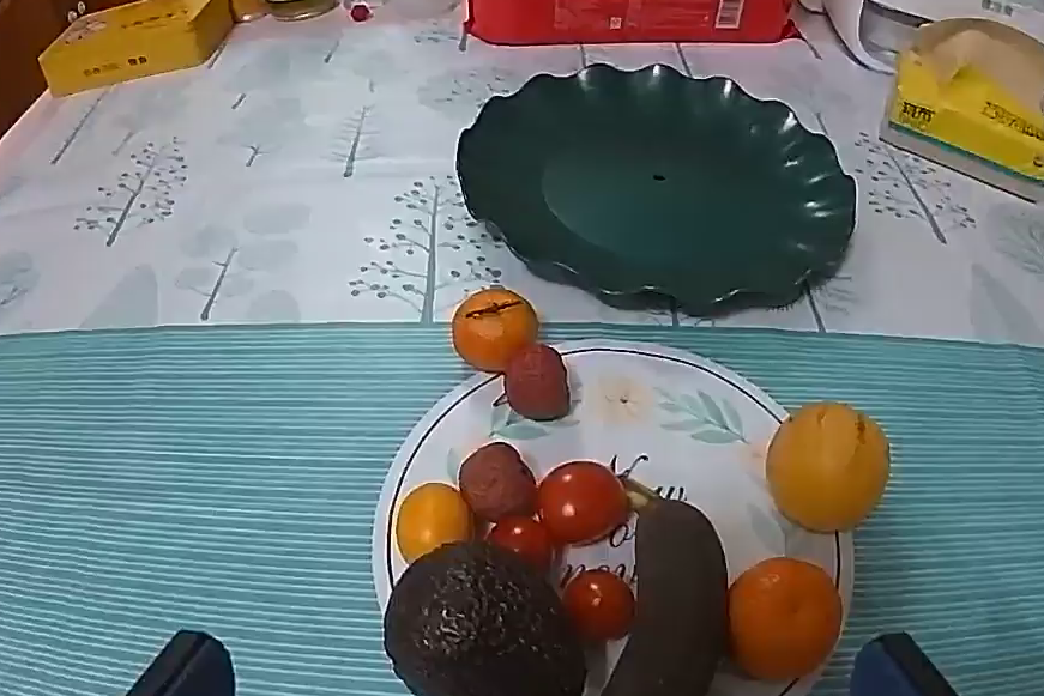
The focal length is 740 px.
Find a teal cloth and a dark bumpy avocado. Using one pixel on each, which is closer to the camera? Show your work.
Teal cloth: pixel (29, 508), depth ≈ 30.6 cm
Dark bumpy avocado: pixel (481, 637), depth ≈ 22.3 cm
Comparison: 22.3 < 30.6
Closer to the camera: dark bumpy avocado
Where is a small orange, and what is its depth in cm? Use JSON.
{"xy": [788, 616], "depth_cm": 24.5}
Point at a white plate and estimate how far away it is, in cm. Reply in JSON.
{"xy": [668, 416], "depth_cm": 33.8}
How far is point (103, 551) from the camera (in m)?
0.29
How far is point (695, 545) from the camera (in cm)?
27.0
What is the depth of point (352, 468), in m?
0.32
